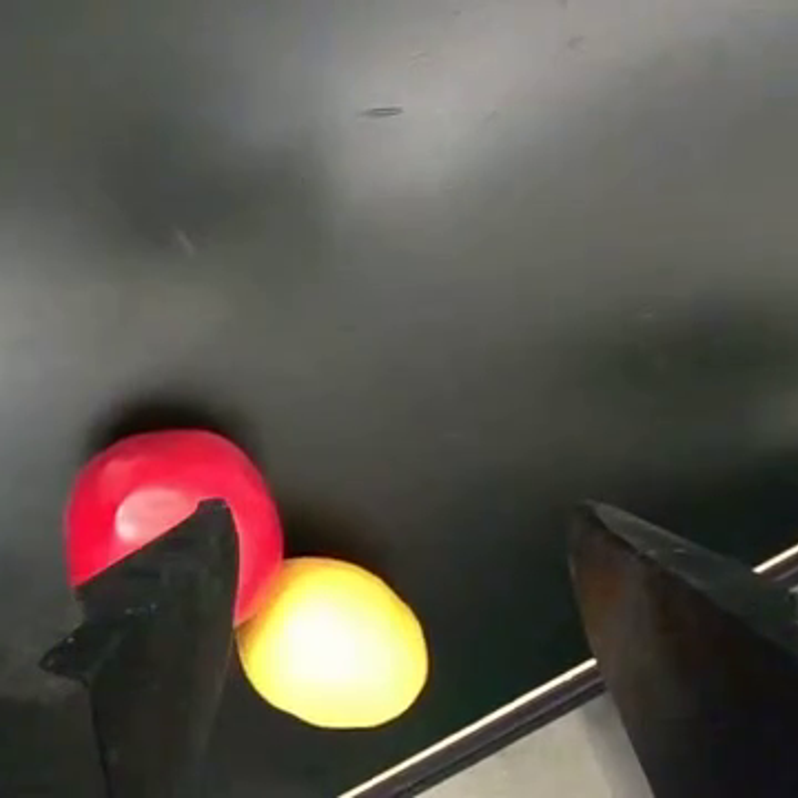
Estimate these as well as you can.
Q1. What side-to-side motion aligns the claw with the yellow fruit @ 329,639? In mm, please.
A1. left: 15 mm

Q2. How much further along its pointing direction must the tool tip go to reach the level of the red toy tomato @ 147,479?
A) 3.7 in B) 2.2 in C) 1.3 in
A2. A) 3.7 in

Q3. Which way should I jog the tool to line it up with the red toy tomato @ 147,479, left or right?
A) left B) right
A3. A) left

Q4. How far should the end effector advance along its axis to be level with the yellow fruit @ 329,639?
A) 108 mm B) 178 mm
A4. A) 108 mm

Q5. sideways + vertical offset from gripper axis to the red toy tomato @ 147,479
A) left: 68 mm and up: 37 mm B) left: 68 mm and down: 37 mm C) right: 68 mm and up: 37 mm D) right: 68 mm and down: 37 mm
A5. B) left: 68 mm and down: 37 mm

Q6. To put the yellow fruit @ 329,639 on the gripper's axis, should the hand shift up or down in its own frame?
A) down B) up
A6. A) down

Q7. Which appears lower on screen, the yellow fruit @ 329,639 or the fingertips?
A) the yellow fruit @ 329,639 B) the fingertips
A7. A) the yellow fruit @ 329,639

